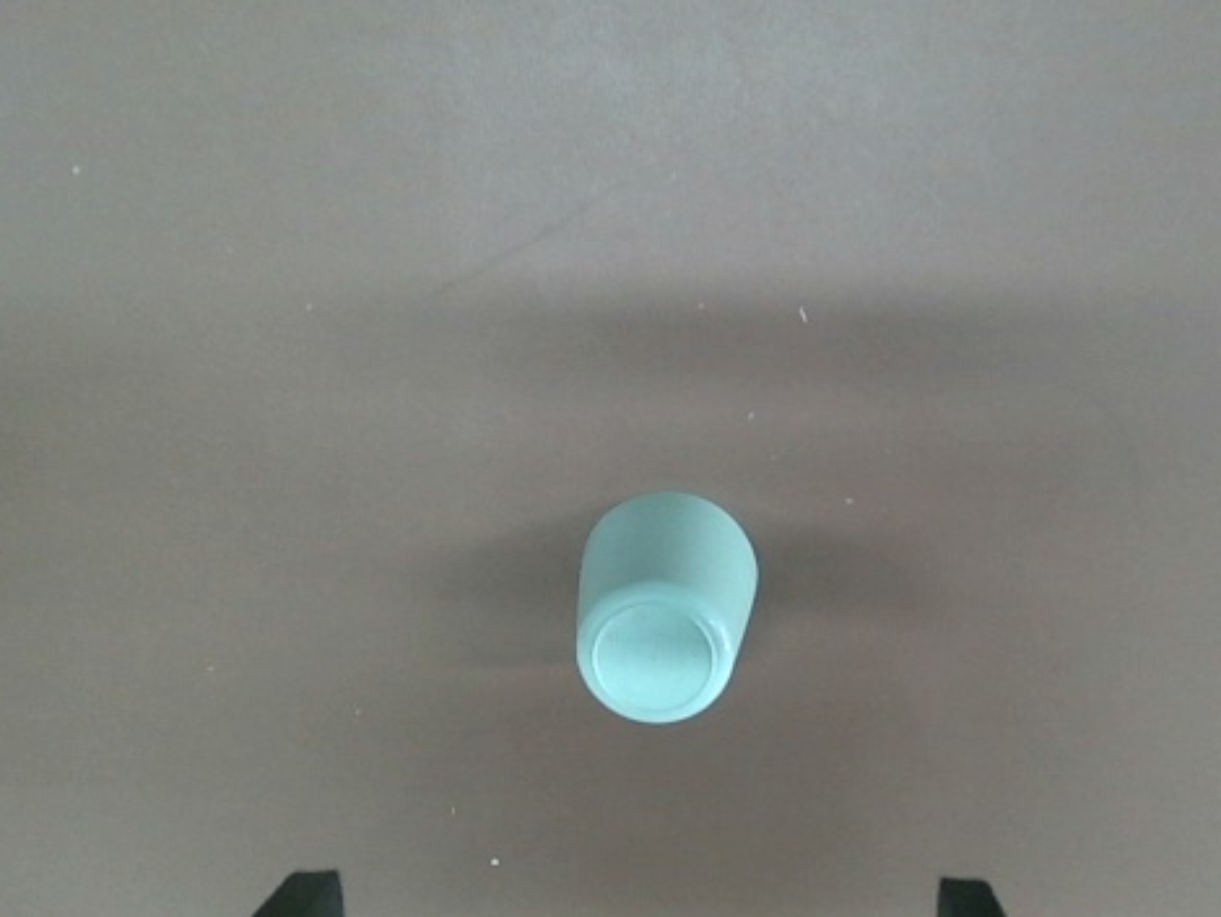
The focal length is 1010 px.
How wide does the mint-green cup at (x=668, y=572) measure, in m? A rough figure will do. 0.06
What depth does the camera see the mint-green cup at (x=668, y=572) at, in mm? 366
